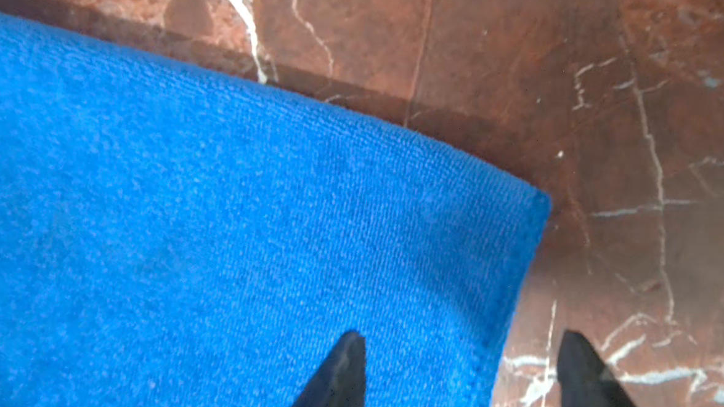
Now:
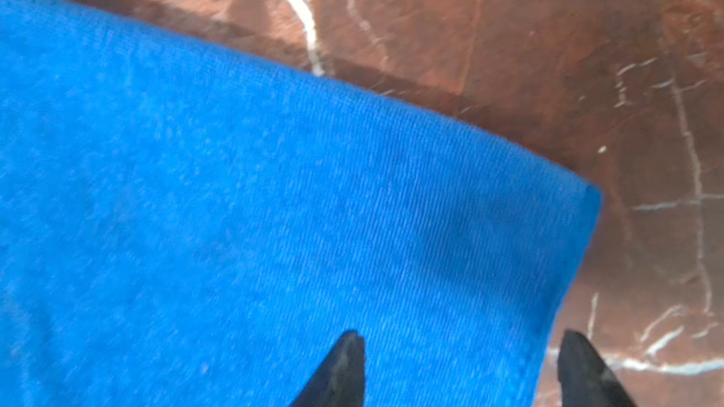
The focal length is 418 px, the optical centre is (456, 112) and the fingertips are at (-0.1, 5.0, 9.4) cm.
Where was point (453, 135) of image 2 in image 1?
[395, 143]
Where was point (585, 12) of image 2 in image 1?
[541, 10]
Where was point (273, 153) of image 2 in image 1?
[212, 165]
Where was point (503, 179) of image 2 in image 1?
[446, 188]
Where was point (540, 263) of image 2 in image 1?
[486, 274]
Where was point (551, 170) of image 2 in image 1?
[495, 178]
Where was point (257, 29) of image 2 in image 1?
[198, 33]
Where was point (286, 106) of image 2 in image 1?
[221, 117]
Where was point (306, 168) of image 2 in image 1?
[247, 180]
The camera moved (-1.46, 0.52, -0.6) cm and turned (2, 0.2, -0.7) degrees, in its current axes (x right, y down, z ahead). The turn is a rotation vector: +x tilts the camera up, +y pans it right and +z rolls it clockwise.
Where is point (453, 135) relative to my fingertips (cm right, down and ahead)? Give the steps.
Match in image 1: (395, 143)
Lens distortion: small
Without the rotation = (395, 143) rotated by (-2, -0.2, 0.7) degrees = (393, 157)
Parallax in x = 393 − 453 = -60 px
Pixels from centre = 393 − 456 = -63 px
Depth = (focal length × move right − pixels from centre × move ahead) ÷ parallax = (418 × (-1.46) − (-63) × (-0.6)) ÷ (-60) = (-610.28 − 37.8) ÷ (-60) = -648.08 ÷ (-60) = 10.8 cm
Right of the camera = (x − centre x) × depth ÷ focal length = (453 − 456) × 10.8 ÷ 418 = -0.1 cm
Down from the camera = (y − centre y) × depth ÷ focal length = (135 − 112) × 10.8 ÷ 418 = 0.6 cm
From the fingertips = (right, down, depth) − fingertips = (-0.1, 0.6, 10.8) − (-0.1, 5.0, 9.4) = (0.0, -4.4, 1.4) cm
If I closed now, would that point be between the fingertips? no
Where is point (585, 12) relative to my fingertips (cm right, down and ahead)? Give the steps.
Match in image 1: (541, 10)
Lens distortion: small
Without the rotation = (541, 10) rotated by (-2, -0.2, 0.7) degrees = (540, 26)
Parallax in x = 540 − 585 = -45 px
Pixels from centre = 540 − 456 = 84 px
Depth = (focal length × move right − pixels from centre × move ahead) ÷ parallax = (418 × (-1.46) − 84 × (-0.6)) ÷ (-45) = (-610.28 − (-50.4)) ÷ (-45) = -559.88 ÷ (-45) = 12.4 cm
Right of the camera ≈ 3.8 cm
Down from the camera ≈ -2.8 cm
From the fingertips = (right, down, depth) − fingertips = (3.8, -2.8, 12.4) − (-0.1, 5.0, 9.4) = (3.9, -7.8, 3.0) cm
If I closed now, would that point be between the fingertips? no
